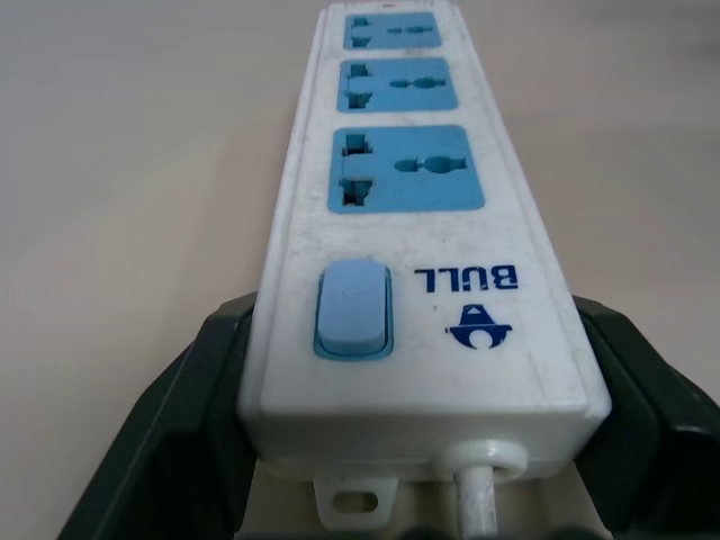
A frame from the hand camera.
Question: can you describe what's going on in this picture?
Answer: a white power strip with light blue socket panels and a blue switch sits between two dark gripper fingers. its white cord comes out of the end nearest the camera, and the surface behind it is plain and pale.

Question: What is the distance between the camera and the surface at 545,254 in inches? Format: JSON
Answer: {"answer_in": 3.2}

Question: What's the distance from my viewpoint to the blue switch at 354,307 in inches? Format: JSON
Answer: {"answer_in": 2.8}

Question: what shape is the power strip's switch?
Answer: a rounded rectangle

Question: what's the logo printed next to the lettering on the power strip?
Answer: a dark blue bull's head

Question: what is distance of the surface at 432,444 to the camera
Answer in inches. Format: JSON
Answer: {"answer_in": 2.7}

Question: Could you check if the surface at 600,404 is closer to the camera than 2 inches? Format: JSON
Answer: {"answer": false}

